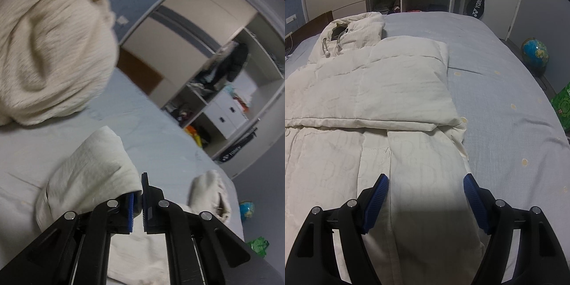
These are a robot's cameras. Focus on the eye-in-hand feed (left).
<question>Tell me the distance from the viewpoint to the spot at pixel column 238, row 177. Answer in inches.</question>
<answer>84.4 inches</answer>
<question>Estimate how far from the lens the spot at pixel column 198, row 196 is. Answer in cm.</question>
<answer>44.8 centimetres</answer>
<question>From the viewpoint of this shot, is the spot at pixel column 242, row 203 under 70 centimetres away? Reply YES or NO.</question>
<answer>NO</answer>
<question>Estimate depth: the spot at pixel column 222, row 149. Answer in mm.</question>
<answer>1516 millimetres</answer>
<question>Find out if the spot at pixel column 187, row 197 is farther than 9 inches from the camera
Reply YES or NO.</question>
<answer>YES</answer>
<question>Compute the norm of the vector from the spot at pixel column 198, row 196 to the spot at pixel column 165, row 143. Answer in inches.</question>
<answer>13.4 inches</answer>
